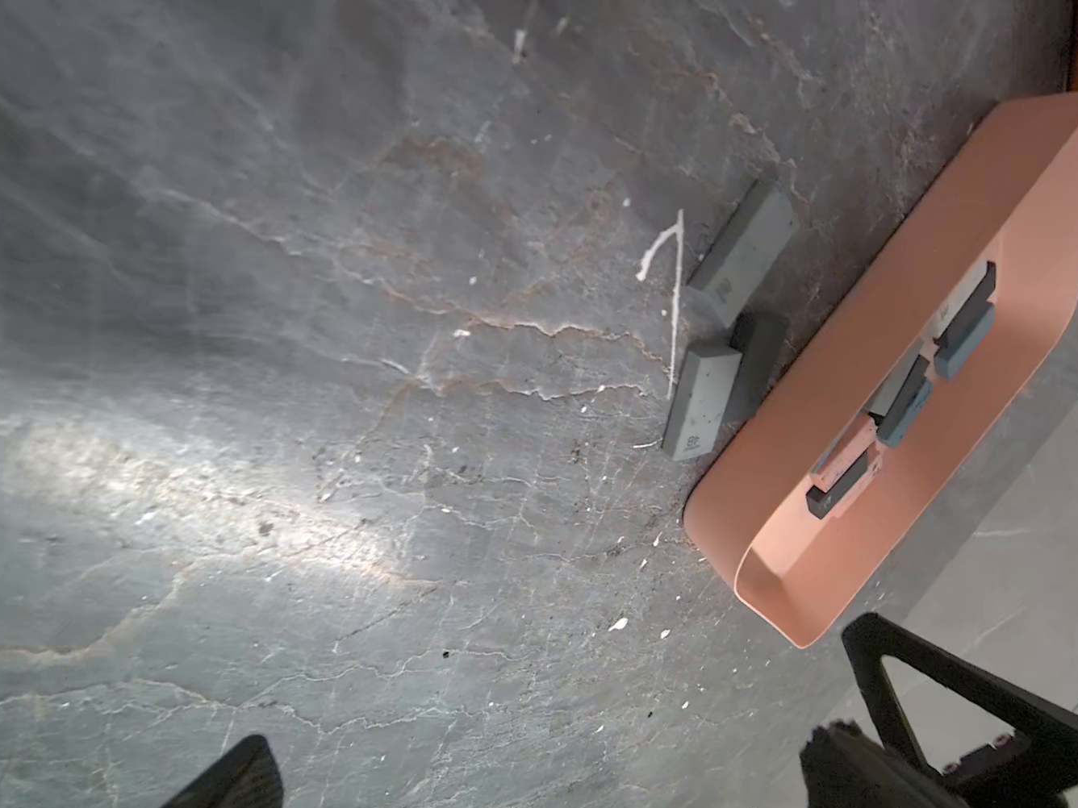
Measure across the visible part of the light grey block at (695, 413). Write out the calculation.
Actual span ≈ 4.6 cm
Opposite edges: (682, 459), (716, 346)
Span in the image = √((716 − 682)² + (459 − 346)²) = 118 px
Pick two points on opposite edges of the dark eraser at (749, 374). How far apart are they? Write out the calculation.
Actual span ≈ 4.6 cm
Opposite edges: (739, 420), (763, 312)
Span in the image = √((763 − 739)² + (420 − 312)²) = 111 px
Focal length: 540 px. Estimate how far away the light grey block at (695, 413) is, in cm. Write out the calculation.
Distance = focal length × actual span ÷ span in the image = 540 × 4.6 ÷ 118 = 21.1 cm
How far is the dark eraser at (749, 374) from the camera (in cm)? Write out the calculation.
Distance = focal length × actual span ÷ span in the image = 540 × 4.6 ÷ 111 = 22.4 cm
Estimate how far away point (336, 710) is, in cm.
20.1
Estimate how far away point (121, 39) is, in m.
0.10
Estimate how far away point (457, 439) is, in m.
0.17
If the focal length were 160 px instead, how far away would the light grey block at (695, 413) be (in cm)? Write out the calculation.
Distance = focal length × actual span ÷ span in the image = 160 × 4.6 ÷ 118 = 6.2 cm
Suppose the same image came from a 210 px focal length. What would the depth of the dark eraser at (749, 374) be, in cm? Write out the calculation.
Distance = focal length × actual span ÷ span in the image = 210 × 4.6 ÷ 111 = 8.7 cm
